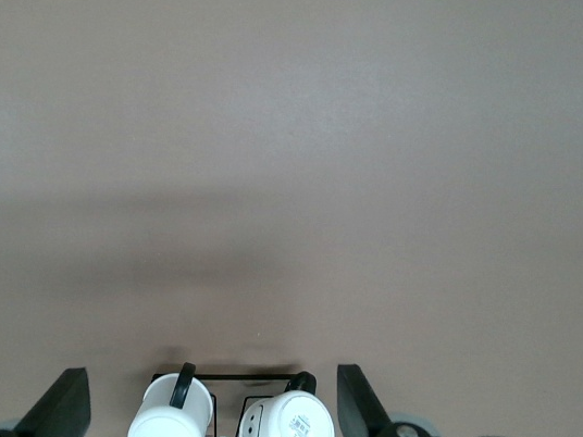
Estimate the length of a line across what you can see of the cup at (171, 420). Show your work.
Physical size ≈ 8.1 cm
Edge pixels: (141, 407), (205, 434)
Size in pixels = sqrt((205 - 141)^2 + (434 - 407)^2) = 69 px
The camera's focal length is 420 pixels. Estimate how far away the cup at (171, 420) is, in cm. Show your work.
Depth = focal length * physical size / size in pixels = 420 * 8.1 / 69 = 49.3 cm
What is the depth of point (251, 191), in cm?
57.3
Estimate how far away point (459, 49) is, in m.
0.531
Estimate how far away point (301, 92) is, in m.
0.548
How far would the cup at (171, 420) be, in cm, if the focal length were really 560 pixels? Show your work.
Depth = focal length * physical size / size in pixels = 560 * 8.1 / 69 = 65.7 cm
